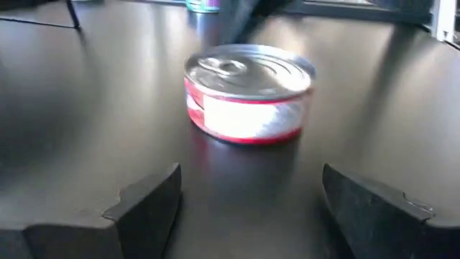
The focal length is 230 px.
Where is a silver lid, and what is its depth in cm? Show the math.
Position in the image: (241, 71)
Endpoints: (185, 72), (315, 72)
Apparent size = 315 - 185 = 130 px
Physical size ≈ 8.2 cm
Distance = focal length * physical size / apparent size = 230 * 8.2 / 130 = 14.5 cm
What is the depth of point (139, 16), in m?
0.388
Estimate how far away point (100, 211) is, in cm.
6.2
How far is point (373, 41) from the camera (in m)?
0.318
